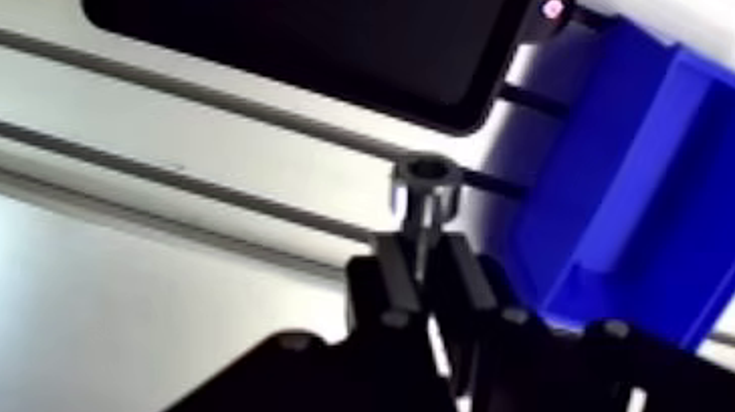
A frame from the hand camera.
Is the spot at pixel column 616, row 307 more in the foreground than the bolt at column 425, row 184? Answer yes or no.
no

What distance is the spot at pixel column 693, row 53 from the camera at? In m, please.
It's 0.300 metres away.

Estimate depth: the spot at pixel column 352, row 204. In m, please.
It's roughly 0.408 metres from the lens.

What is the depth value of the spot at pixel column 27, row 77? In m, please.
Depth: 0.360 metres.

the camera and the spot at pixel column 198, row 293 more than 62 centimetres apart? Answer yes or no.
no

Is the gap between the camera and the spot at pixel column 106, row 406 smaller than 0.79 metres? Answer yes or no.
yes

